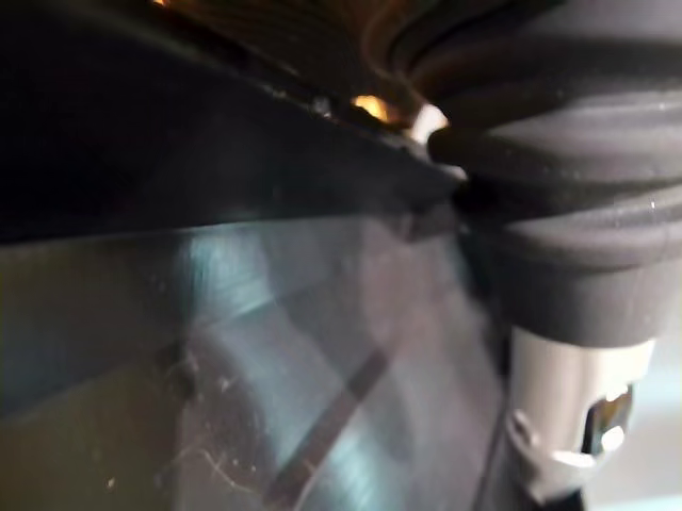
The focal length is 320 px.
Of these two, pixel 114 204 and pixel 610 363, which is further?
pixel 610 363

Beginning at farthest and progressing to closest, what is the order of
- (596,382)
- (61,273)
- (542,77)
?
(596,382) > (542,77) > (61,273)

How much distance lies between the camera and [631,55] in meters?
0.080

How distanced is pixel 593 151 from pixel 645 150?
0.041 feet

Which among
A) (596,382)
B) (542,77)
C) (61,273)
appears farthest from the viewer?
(596,382)

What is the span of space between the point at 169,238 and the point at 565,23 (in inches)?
4.58

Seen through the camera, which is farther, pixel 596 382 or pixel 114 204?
pixel 596 382

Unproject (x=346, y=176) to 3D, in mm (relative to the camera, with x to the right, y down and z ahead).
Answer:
(-1, -28, 98)

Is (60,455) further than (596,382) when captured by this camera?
No

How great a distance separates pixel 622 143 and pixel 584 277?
38mm

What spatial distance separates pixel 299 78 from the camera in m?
0.055

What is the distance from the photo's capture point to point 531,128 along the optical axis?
3.28 inches

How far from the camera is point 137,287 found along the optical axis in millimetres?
97

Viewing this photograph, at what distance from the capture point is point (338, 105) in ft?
0.212

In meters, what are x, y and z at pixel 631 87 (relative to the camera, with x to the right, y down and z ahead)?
(0.076, -0.048, 0.085)

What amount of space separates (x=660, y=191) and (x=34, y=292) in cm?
14.2

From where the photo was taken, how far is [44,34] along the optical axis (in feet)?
0.101

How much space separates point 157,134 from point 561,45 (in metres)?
0.097

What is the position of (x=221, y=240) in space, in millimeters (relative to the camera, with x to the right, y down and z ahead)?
(-45, -9, 112)

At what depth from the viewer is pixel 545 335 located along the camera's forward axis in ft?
0.367

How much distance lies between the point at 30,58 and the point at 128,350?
3.59 inches

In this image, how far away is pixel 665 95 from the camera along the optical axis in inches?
3.49

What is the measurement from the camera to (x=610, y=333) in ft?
0.354
